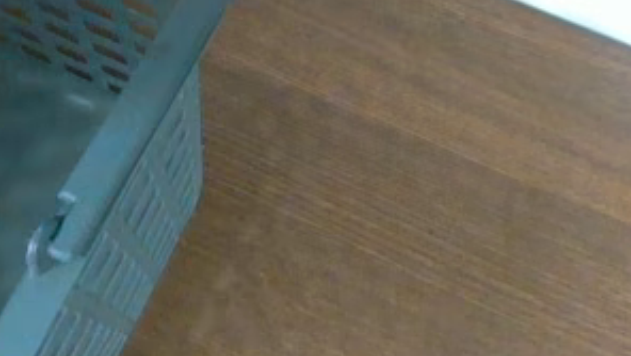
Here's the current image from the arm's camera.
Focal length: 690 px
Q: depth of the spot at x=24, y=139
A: 20.4 in
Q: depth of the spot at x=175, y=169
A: 15.0 in
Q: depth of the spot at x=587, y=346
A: 19.6 in
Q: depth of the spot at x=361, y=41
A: 22.9 in
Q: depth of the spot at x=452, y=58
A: 22.8 in
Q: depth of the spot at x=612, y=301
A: 20.0 in
